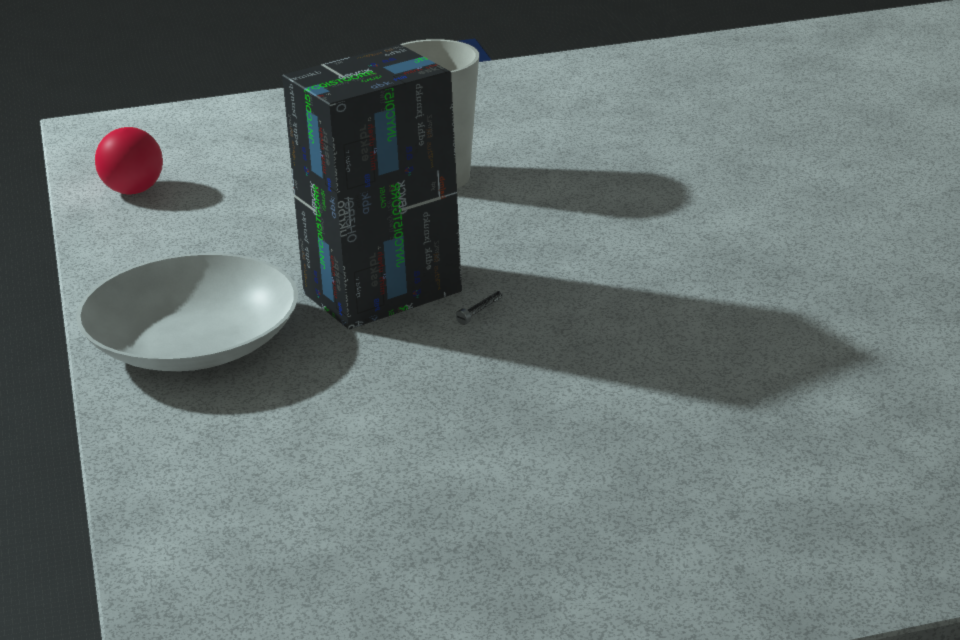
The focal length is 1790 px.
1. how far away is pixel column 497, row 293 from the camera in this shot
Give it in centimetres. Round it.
Looks like 132 centimeters.
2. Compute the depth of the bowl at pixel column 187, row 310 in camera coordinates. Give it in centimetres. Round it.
The camera is 133 centimeters from the bowl at pixel column 187, row 310.
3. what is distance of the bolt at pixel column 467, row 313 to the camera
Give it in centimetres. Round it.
Maybe 130 centimeters.
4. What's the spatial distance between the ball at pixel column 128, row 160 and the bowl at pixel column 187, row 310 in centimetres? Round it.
Estimated: 21 centimeters.
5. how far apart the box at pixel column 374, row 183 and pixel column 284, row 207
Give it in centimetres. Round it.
About 24 centimeters apart.
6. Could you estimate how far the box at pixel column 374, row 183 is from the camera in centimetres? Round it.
Around 126 centimeters.
